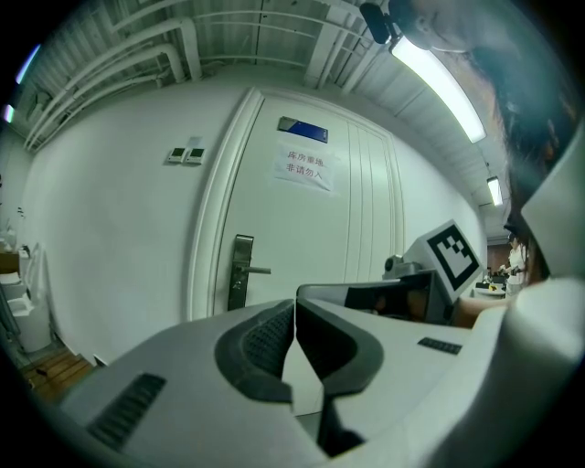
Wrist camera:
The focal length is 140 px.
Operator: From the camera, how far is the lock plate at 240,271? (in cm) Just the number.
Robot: 50.5
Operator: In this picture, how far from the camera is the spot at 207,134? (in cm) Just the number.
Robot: 54.1
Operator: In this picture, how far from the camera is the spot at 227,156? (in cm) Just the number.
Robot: 54.0
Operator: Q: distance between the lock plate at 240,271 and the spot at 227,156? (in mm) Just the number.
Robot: 508
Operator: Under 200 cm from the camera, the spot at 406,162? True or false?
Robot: true
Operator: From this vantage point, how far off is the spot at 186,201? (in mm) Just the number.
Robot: 491
